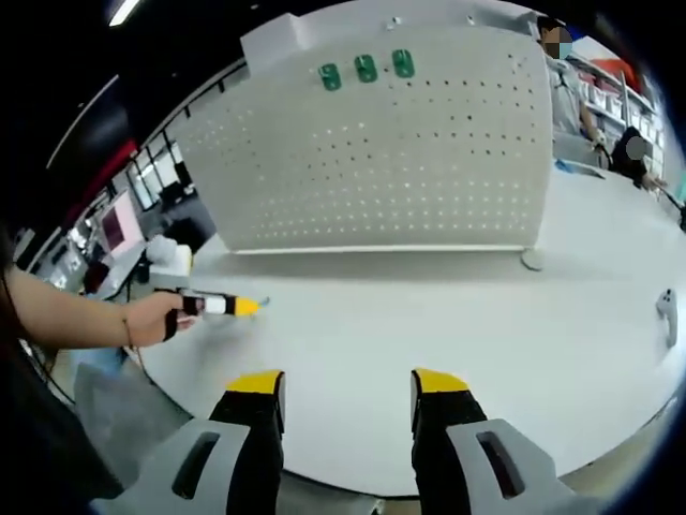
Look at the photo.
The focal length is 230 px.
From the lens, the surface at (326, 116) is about 28.4 cm away.
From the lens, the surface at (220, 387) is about 26.3 cm away.
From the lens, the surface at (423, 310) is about 30.0 cm away.
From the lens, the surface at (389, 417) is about 20.0 cm away.
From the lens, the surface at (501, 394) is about 17.8 cm away.
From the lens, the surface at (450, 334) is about 26.0 cm away.
